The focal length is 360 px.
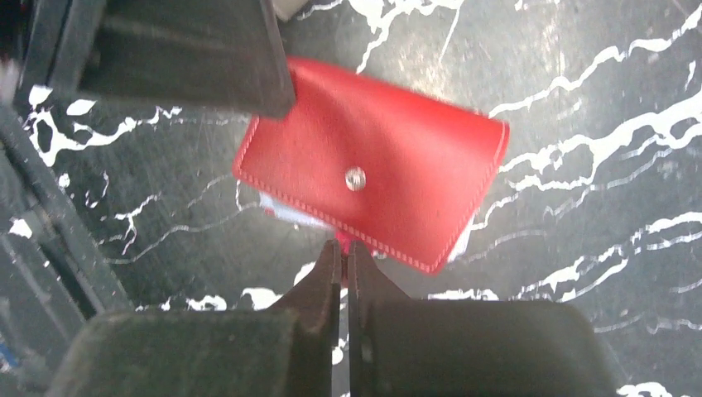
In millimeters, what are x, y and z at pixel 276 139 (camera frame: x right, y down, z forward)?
(-32, -27, 152)

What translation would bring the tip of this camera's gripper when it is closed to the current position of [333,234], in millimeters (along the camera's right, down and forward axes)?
(-8, -2, 44)

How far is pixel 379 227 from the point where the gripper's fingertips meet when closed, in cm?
1.8

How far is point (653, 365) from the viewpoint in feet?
0.659

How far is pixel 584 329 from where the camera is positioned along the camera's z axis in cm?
3.2

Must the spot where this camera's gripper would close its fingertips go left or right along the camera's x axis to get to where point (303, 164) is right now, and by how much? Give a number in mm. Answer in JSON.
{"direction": "left", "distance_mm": 19}

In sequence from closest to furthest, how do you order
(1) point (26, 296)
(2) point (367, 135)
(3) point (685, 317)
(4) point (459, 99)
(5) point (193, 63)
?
(5) point (193, 63), (2) point (367, 135), (4) point (459, 99), (3) point (685, 317), (1) point (26, 296)

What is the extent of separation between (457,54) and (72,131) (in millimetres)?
201

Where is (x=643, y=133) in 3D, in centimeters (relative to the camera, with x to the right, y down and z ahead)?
(14.0, -3.3, 17.0)

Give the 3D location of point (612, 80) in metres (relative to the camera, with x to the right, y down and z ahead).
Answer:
(0.121, -0.056, 0.165)

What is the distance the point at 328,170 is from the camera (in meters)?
0.153

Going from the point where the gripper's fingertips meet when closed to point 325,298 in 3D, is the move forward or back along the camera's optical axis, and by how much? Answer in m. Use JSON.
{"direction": "back", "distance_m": 0.066}

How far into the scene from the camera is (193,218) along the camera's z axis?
0.196m

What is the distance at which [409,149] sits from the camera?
0.487ft

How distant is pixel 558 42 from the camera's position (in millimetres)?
162

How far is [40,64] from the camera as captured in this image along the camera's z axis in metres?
0.077

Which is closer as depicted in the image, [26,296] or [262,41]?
[262,41]

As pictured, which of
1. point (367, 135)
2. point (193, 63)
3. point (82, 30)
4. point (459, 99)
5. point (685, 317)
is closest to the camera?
point (82, 30)

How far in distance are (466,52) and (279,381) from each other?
17.0 centimetres

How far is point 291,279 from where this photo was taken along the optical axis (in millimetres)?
202

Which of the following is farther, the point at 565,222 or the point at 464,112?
the point at 565,222

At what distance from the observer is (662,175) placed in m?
0.174

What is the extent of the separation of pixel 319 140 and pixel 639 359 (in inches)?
8.50

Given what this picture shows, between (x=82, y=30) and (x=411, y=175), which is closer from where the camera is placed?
(x=82, y=30)

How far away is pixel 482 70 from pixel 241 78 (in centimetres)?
11.1

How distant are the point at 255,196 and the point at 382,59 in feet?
0.309

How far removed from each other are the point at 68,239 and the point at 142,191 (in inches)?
2.42
